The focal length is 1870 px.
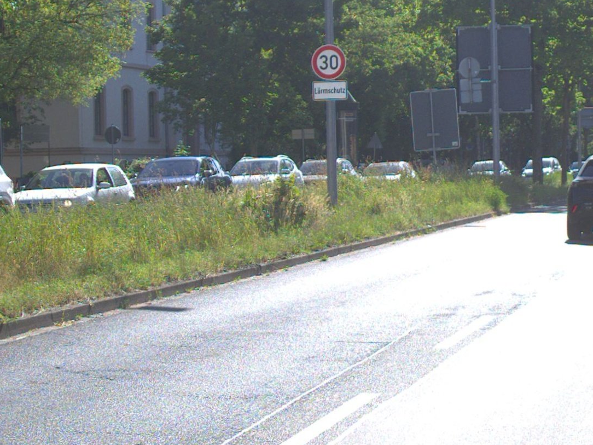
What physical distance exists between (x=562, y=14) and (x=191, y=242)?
152 feet

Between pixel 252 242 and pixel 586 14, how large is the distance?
43568mm

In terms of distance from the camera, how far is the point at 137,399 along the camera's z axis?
1154 centimetres

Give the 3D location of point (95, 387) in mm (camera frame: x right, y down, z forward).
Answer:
(-1317, 1076, 12372)

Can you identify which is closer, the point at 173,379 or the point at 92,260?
the point at 173,379

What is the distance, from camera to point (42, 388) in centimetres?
1236

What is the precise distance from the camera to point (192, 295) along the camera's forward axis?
786 inches

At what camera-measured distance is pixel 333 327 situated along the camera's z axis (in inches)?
653

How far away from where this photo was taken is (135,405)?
452 inches

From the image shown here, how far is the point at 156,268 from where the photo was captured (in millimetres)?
19982

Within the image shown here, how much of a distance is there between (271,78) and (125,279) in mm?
51881

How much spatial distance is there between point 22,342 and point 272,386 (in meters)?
3.78

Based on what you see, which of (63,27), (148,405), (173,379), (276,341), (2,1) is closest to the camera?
(148,405)

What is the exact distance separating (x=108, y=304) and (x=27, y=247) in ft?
4.15

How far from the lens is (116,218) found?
72.1 ft

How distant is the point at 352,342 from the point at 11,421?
471 centimetres

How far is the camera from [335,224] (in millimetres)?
28478

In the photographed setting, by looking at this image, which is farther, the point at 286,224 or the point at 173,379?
the point at 286,224

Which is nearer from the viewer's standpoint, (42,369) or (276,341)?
(42,369)

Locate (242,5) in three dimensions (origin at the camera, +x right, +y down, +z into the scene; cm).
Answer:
(-215, -862, 7499)

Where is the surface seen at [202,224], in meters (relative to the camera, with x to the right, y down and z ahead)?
(-1.22, 0.02, 24.31)

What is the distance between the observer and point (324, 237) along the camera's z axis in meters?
27.4

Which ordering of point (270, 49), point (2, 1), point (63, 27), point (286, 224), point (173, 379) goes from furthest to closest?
1. point (270, 49)
2. point (63, 27)
3. point (2, 1)
4. point (286, 224)
5. point (173, 379)
